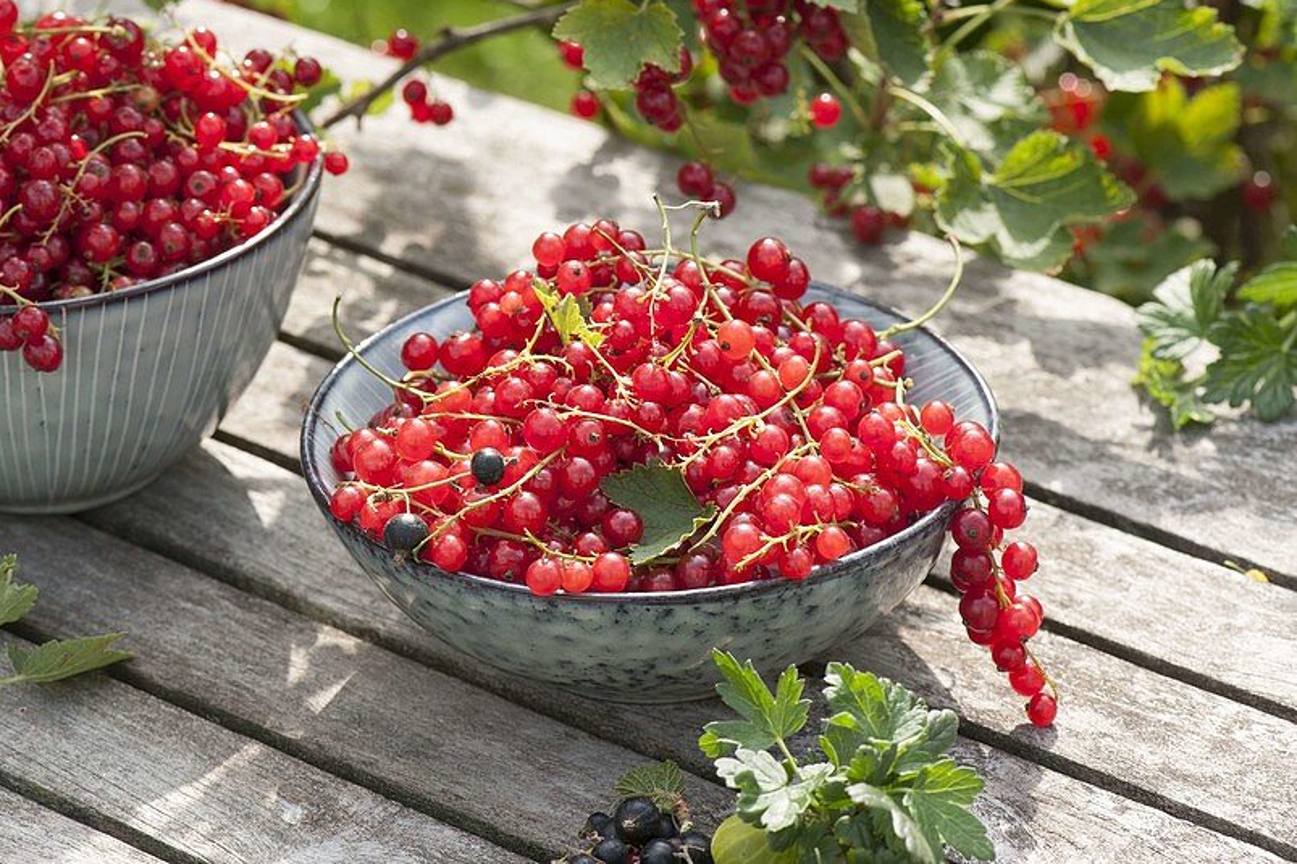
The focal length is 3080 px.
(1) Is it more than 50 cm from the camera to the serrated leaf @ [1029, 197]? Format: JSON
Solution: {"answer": true}
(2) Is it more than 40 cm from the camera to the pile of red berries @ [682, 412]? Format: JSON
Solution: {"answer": true}
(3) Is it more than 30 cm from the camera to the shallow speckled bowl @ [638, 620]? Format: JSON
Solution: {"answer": true}
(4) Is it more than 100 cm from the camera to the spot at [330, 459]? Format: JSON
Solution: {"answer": false}
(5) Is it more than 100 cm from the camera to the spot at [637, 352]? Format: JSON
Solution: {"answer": false}
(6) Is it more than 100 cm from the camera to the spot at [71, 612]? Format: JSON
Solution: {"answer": false}
